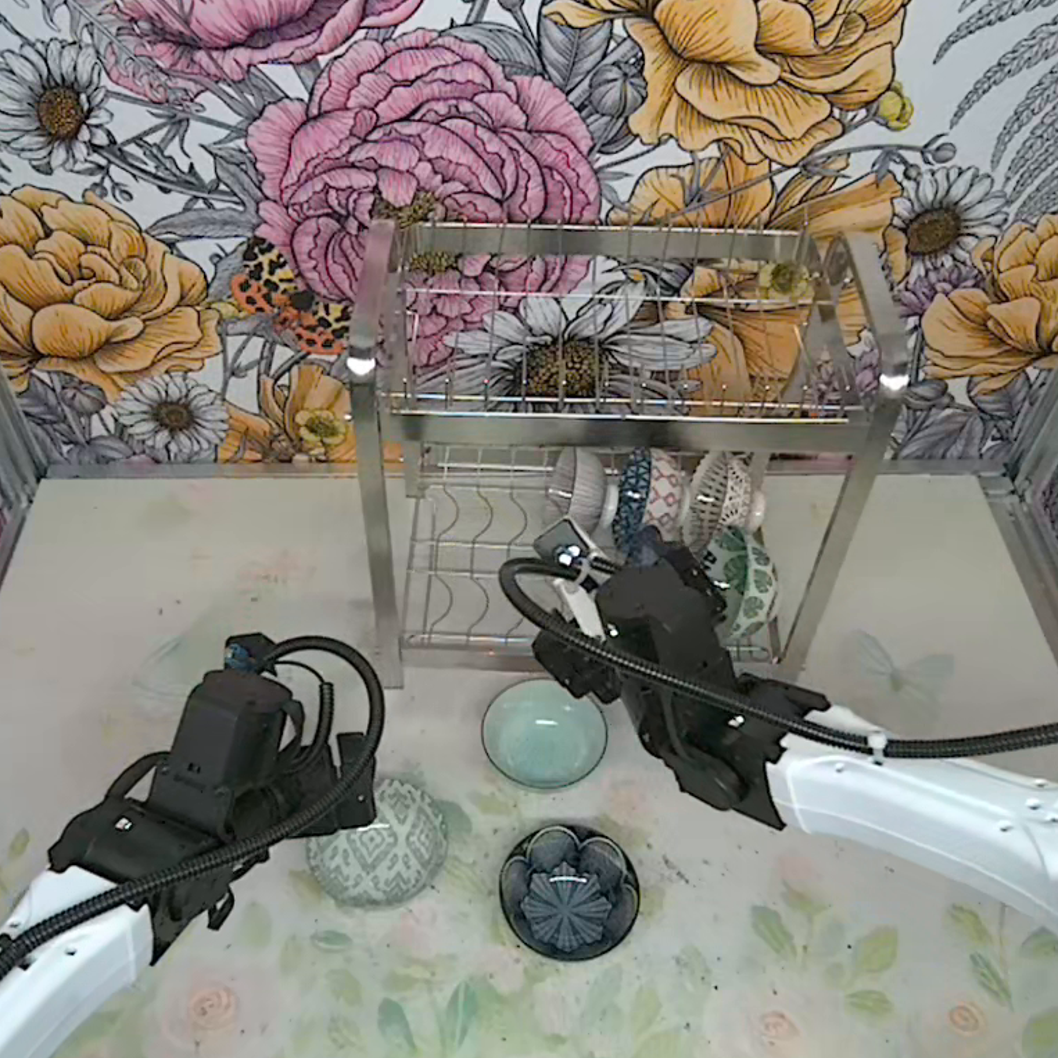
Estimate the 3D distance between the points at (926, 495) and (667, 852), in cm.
57.7
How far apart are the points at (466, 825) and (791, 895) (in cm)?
28.9
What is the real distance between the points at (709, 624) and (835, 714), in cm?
9.1
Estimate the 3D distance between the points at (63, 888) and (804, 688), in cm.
43.4
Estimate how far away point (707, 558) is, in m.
1.067
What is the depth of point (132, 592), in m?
1.114
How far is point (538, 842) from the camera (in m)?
0.884
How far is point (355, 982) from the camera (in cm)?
85.9
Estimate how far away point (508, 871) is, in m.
0.860
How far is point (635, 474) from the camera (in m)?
1.144
